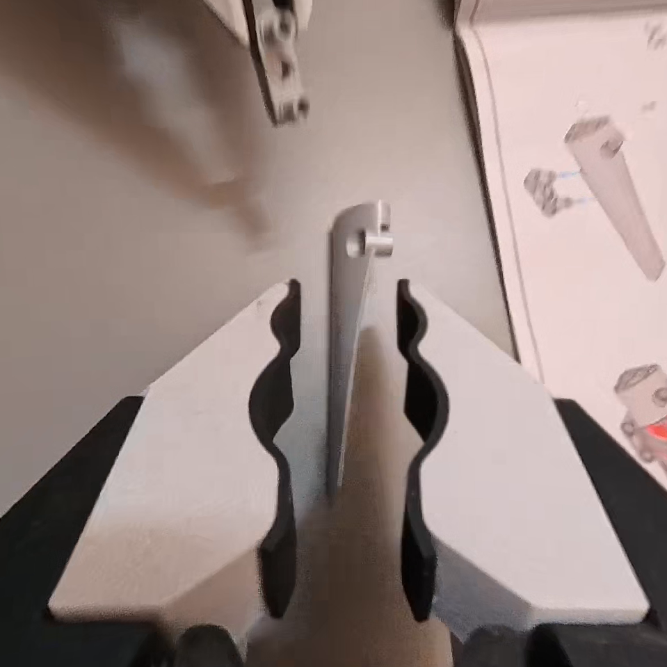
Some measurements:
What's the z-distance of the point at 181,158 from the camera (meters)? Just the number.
0.181
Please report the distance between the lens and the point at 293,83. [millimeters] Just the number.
130
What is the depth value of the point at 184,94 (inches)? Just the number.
7.2
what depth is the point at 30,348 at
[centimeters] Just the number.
16.9
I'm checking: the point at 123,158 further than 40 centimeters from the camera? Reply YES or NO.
NO
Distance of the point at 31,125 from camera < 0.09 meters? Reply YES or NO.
NO
